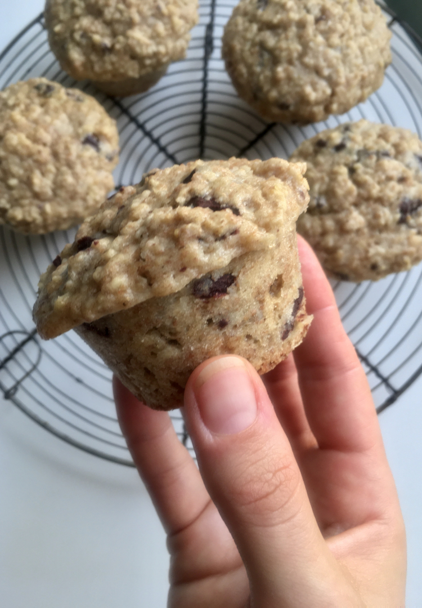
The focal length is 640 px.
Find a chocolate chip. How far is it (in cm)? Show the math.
Location: (211, 204)
Edges: (188, 200), (238, 210)
Apparent size = √((238 - 188)² + (210 - 200)²) = 51 px
Physical size ≈ 1.1 cm
Distance from the camera = focal length · physical size / apparent size = 640 · 1.1 / 51 = 13.8 cm
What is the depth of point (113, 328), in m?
0.16
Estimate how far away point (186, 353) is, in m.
0.16
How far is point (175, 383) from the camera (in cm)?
16.2
